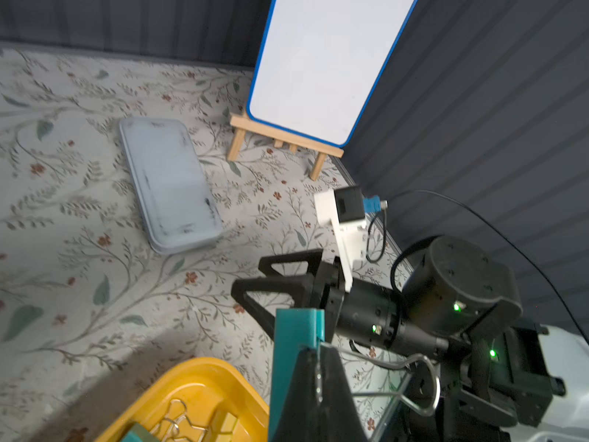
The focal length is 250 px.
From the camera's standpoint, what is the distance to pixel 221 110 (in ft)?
1.708

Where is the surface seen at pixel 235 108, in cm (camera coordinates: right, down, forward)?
(-12.3, -22.6, 54.3)

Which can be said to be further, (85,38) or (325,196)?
(85,38)

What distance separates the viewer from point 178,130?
1.341ft

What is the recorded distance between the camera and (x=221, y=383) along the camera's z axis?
0.283 metres

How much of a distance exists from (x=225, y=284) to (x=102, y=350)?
0.140 meters

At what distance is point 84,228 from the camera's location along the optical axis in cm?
31.7

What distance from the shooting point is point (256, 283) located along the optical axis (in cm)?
22.7

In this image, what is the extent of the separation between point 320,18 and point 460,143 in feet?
1.157

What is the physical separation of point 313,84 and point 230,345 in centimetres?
38.9

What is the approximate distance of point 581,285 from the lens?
411 mm

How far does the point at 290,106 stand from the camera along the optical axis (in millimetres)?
424

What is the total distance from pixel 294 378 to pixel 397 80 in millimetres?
614

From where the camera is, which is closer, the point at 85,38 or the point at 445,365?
the point at 445,365

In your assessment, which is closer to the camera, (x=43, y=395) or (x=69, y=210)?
(x=43, y=395)

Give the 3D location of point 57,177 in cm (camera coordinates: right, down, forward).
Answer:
(-28.9, -5.0, 33.0)

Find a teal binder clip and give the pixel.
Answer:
(294, 344)

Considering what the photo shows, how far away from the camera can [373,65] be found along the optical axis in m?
0.413
